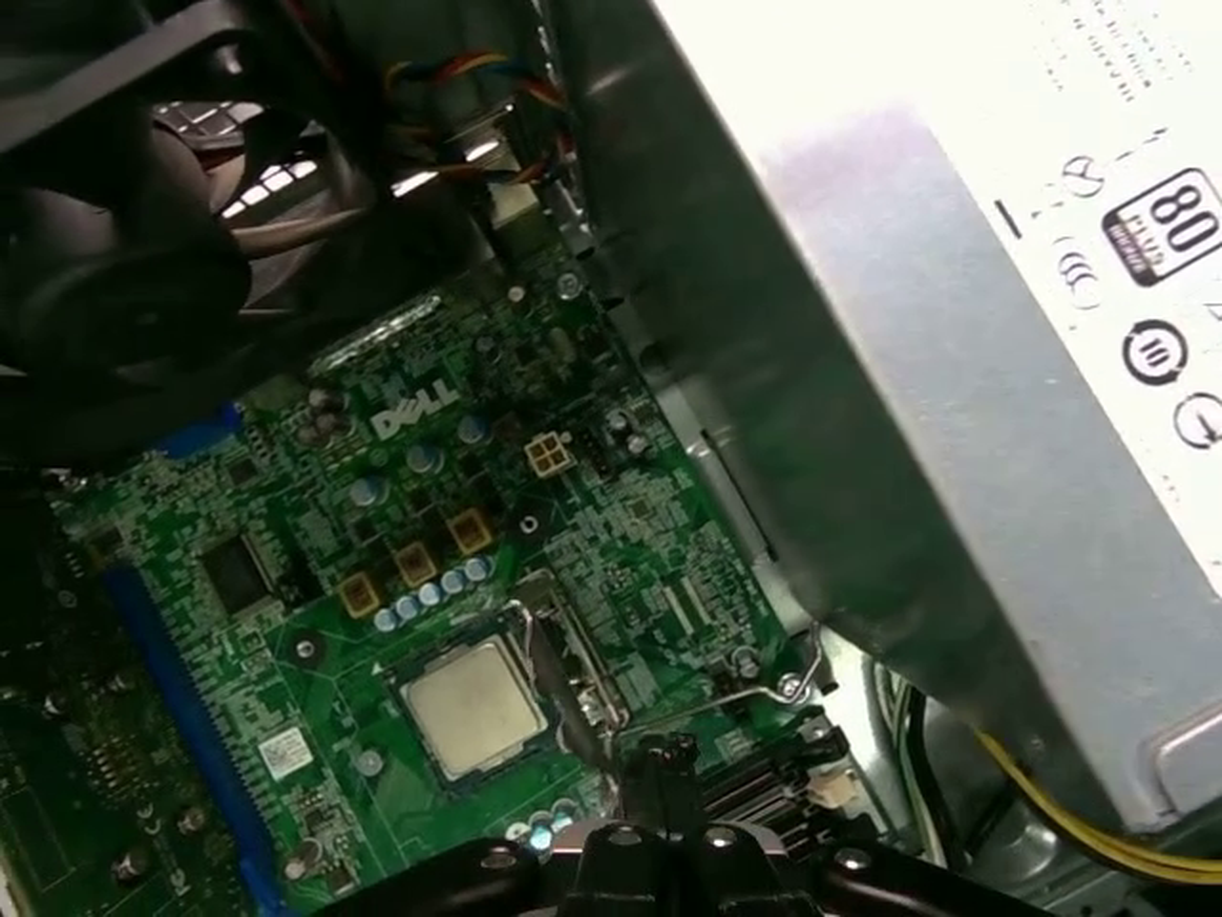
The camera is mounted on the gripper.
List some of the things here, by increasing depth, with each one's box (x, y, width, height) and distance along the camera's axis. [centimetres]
- black cooling fan: [0, 0, 470, 464]; 12.3 cm
- yellow cable: [978, 734, 244, 151]; 15.8 cm
- green motherboard: [57, 241, 737, 672]; 21.5 cm
- multicolored wire bundle: [873, 663, 349, 223]; 22.0 cm

